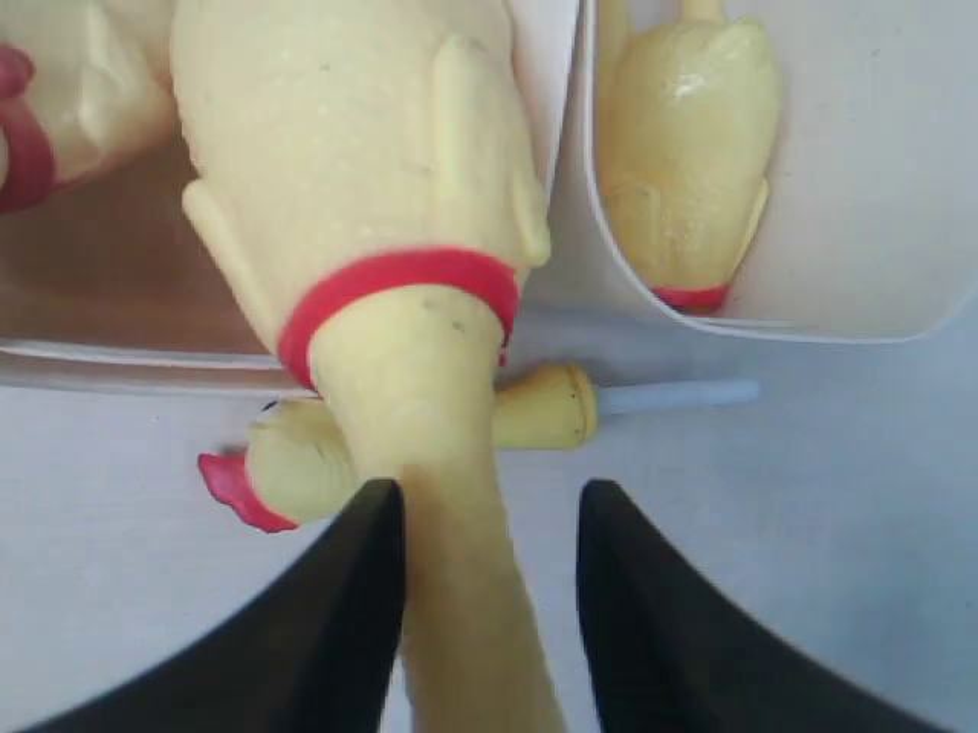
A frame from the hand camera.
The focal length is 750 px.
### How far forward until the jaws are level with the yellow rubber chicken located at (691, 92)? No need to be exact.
Around 23 cm to go.

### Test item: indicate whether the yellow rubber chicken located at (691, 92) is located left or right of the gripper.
From what I can see, right.

